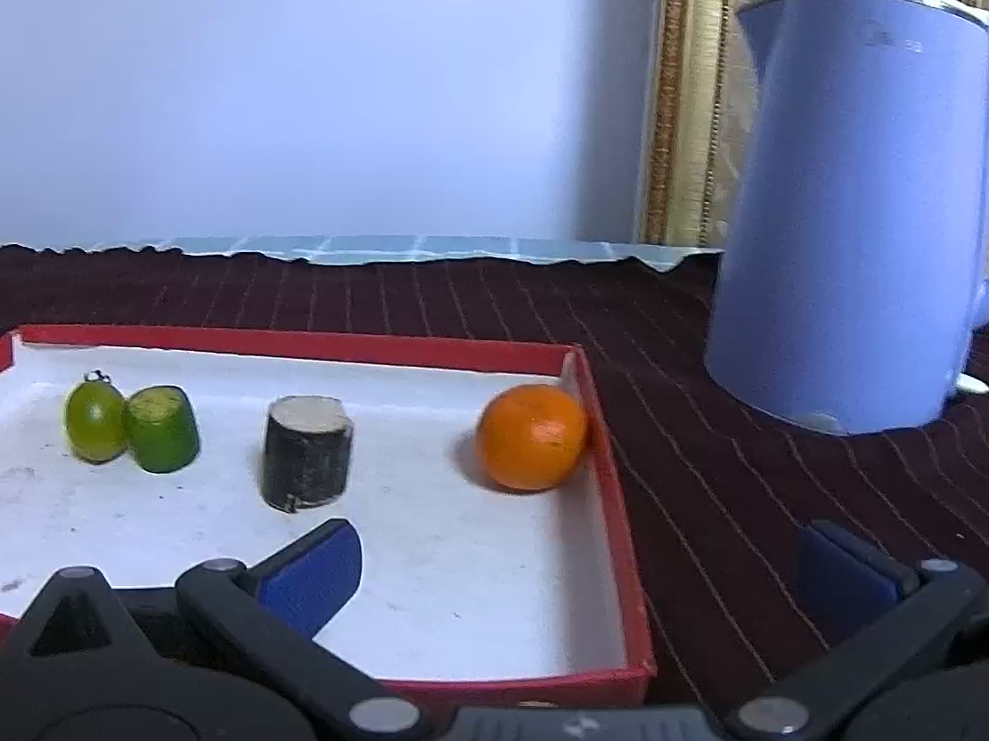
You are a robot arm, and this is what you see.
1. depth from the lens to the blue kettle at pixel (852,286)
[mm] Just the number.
298
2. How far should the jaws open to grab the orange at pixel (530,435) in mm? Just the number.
41
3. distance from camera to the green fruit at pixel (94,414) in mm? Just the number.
223
